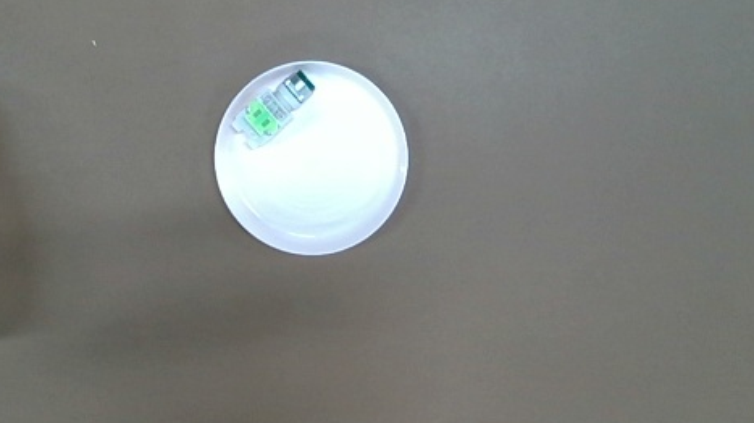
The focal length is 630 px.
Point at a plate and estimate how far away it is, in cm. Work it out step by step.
Location: (312, 192)
Edge pixels: (215, 158), (407, 158)
Size in pixels = 407 - 215 = 192 px
Real size ≈ 18.5 cm
Distance from the camera = focal length × real size / size in pixels = 630 × 18.5 / 192 = 60.7 cm
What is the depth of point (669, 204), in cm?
61.0
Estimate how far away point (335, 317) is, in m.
0.639
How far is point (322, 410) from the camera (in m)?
0.657
